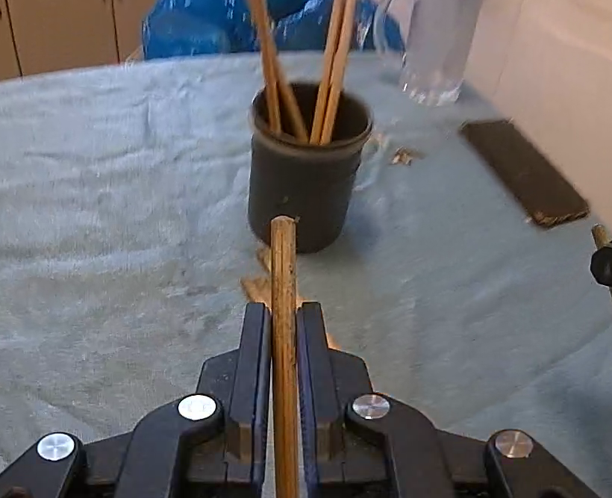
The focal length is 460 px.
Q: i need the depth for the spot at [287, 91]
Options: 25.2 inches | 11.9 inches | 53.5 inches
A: 11.9 inches
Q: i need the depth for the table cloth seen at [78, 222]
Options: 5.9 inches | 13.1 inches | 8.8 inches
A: 13.1 inches
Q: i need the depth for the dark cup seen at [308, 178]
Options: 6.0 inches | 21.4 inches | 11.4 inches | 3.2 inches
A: 11.4 inches
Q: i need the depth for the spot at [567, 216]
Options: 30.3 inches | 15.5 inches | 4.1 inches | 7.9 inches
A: 15.5 inches
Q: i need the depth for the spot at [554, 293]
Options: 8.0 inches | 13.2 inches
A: 13.2 inches
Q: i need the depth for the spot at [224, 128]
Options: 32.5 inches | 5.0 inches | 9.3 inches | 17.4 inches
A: 17.4 inches
